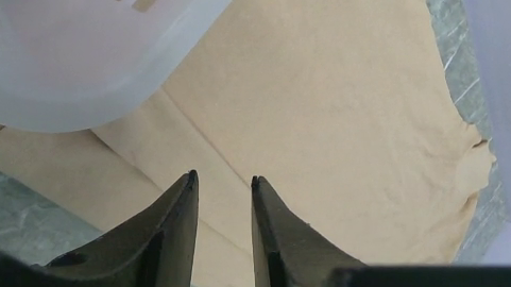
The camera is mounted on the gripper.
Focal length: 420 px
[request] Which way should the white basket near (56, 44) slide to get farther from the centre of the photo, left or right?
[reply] left
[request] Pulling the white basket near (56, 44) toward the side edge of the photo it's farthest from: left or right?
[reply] right
